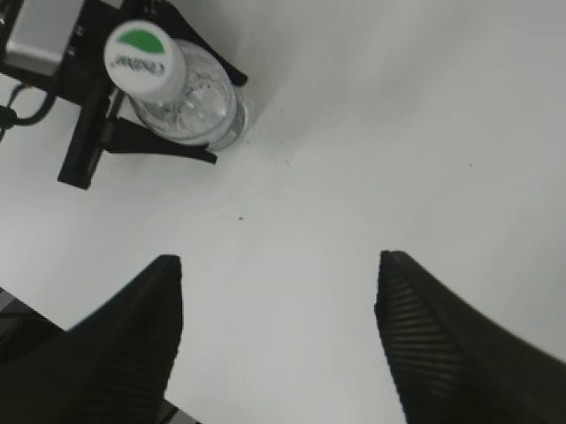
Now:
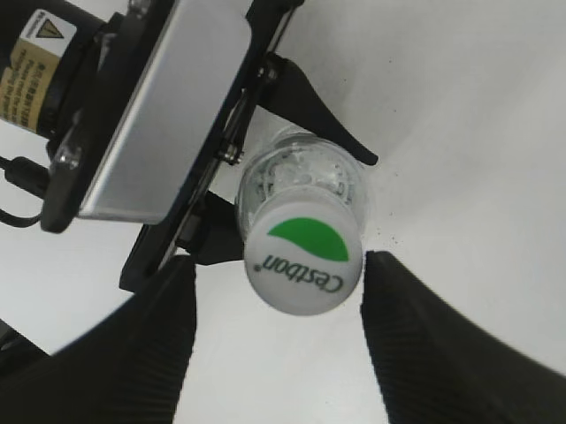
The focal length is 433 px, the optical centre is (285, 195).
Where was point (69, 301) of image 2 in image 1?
[28, 245]
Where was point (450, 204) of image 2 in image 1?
[325, 128]
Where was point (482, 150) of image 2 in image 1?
[341, 83]
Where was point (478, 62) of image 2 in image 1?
[327, 19]
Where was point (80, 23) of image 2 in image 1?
out of view
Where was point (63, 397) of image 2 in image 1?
on the gripper
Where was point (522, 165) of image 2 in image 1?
[372, 91]
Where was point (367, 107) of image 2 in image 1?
[251, 60]
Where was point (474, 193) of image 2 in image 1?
[341, 117]
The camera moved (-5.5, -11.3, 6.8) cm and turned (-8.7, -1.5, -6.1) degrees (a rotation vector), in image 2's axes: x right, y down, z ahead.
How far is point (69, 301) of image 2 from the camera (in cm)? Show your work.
Same point in image 1: (28, 245)
Lens distortion: small
Corrected for the turn = (28, 245) rotated by (8.7, 1.5, 6.1) degrees = (43, 152)
Shift in y = 152 - 301 = -149 px
Pixels from centre = 152 - 195 = -43 px
Depth = (focal length * move down - pixels from centre * move ahead) / shift = (433 * (-11.3) - (-43) * 6.8) / (-149) = (-4892.9 - (-292.4)) / (-149) = -4600.5 / (-149) = 30.9 cm
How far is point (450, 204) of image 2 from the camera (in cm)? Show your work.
Same point in image 1: (325, 128)
Lens distortion: small
Corrected for the turn = (325, 128) rotated by (8.7, 1.5, 6.1) degrees = (349, 64)
Shift in y = 64 - 204 = -140 px
Pixels from centre = 64 - 195 = -131 px
Depth = (focal length * move down - pixels from centre * move ahead) / shift = (433 * (-11.3) - (-131) * 6.8) / (-140) = (-4892.9 - (-890.8)) / (-140) = -4002.1 / (-140) = 28.6 cm
